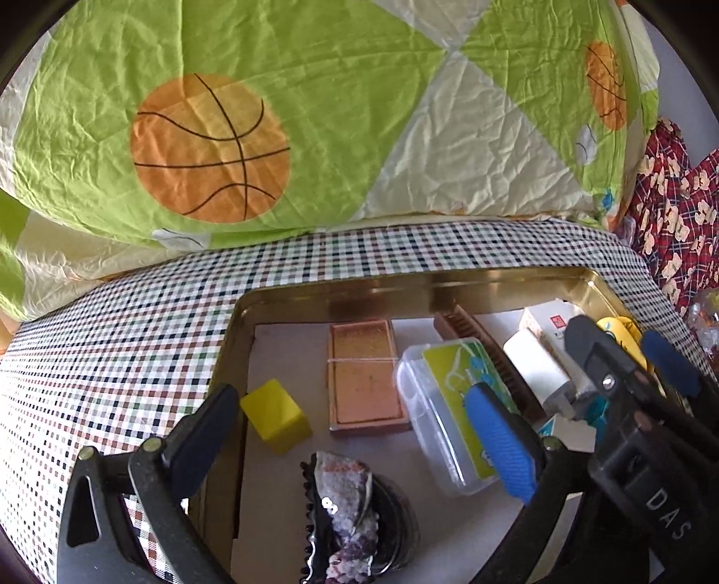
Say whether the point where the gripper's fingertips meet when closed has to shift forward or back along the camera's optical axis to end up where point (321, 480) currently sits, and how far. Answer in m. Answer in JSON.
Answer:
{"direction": "back", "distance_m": 0.032}

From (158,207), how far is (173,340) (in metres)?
0.133

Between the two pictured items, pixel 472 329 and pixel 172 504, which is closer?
pixel 172 504

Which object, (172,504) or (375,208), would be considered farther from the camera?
(375,208)

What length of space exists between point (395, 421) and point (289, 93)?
0.832 ft

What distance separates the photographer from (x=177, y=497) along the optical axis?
0.051 m

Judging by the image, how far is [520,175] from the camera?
0.265m

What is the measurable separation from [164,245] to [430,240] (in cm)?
30.7

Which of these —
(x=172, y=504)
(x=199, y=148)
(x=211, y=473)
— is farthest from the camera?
(x=199, y=148)

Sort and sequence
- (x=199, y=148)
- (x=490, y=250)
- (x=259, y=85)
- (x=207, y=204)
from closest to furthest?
(x=259, y=85)
(x=199, y=148)
(x=207, y=204)
(x=490, y=250)

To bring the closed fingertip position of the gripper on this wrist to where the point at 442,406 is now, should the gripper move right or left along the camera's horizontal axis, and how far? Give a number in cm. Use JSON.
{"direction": "right", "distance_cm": 4.1}

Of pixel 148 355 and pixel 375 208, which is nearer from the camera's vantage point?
pixel 148 355

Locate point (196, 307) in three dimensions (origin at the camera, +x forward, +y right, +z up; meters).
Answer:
(0.234, -0.148, 0.000)

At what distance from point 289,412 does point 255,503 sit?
5.8 centimetres

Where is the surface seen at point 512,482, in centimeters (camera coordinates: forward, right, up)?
(6.2, 5.0, -5.5)

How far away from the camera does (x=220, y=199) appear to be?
0.225m

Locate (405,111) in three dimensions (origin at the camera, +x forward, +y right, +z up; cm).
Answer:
(20.4, 5.0, 18.2)

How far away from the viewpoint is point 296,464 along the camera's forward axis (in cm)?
13.0

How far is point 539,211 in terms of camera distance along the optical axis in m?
0.305

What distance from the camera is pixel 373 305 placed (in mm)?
180

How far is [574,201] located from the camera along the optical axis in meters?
0.296

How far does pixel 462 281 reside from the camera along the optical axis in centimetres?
17.5

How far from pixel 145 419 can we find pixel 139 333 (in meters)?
0.103

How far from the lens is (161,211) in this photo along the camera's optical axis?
0.215 meters

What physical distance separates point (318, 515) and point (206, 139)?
0.276 metres

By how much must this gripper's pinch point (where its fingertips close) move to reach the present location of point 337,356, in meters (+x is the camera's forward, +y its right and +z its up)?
(0.031, -0.008, 0.006)

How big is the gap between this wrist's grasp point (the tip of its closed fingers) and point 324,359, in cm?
4.8
